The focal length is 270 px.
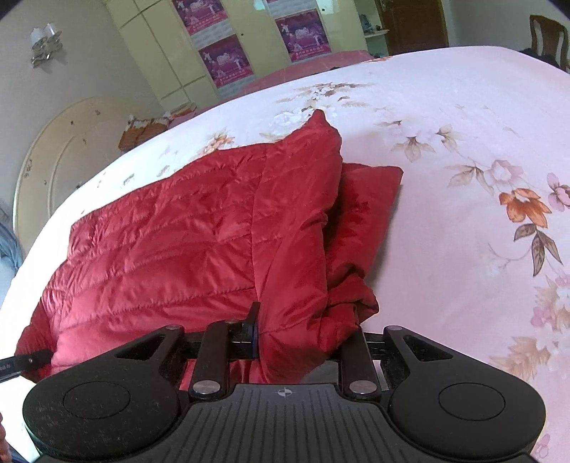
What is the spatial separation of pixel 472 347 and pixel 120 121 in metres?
2.330

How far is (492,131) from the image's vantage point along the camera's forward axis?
0.250 m

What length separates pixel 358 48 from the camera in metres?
1.943

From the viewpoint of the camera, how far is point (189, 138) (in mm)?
550

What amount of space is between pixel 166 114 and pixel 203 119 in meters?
2.122

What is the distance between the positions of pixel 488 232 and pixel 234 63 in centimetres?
261.7

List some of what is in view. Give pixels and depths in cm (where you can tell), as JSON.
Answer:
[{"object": "jacket", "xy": [199, 231], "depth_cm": 21.2}, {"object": "cream headboard", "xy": [53, 160]}]

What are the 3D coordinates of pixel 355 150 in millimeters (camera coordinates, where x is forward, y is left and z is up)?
(309, -86, 118)

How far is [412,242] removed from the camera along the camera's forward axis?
8.06 inches

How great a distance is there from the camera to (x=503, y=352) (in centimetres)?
12.4

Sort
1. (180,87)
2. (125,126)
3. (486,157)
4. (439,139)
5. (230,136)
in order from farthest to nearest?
(180,87), (125,126), (230,136), (439,139), (486,157)

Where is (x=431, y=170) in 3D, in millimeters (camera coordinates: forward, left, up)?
(246, -155, 81)

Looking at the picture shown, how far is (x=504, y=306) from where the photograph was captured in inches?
5.55

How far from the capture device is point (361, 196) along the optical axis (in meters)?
0.175

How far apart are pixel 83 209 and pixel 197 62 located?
2189 millimetres

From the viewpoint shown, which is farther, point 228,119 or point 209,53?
point 209,53

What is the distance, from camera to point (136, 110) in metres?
1.855
